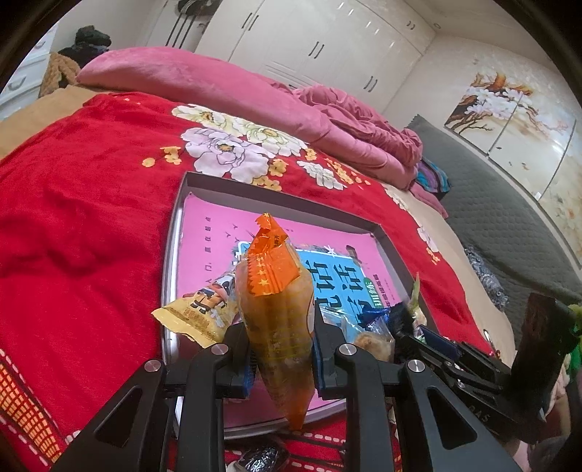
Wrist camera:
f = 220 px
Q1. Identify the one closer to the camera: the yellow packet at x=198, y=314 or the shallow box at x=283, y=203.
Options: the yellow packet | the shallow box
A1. the yellow packet

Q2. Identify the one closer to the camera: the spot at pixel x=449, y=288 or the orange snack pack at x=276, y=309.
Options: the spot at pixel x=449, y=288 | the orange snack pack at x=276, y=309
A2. the orange snack pack at x=276, y=309

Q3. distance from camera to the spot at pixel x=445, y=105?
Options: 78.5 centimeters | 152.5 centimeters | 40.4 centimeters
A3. 152.5 centimeters

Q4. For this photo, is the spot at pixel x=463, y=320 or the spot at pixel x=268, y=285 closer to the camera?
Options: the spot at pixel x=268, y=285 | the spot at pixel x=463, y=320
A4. the spot at pixel x=268, y=285

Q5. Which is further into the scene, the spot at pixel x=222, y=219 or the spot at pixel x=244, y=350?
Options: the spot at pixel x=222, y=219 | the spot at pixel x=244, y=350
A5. the spot at pixel x=222, y=219

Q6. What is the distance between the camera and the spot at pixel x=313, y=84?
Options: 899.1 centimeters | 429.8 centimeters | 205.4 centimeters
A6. 205.4 centimeters

